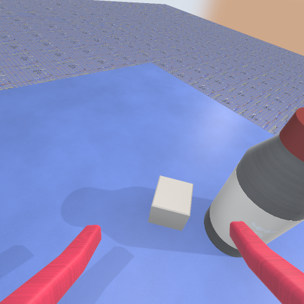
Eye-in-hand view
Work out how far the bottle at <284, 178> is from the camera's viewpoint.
Approx. 84 mm

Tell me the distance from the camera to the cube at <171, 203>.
Approx. 134 mm

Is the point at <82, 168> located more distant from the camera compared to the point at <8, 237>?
Yes

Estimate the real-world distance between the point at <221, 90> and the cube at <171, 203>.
Approx. 1898 mm

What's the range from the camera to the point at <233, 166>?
Approx. 205 mm

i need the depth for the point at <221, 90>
Approx. 1788 mm

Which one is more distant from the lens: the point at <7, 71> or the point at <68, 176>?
The point at <7, 71>

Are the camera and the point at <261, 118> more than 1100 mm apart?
Yes

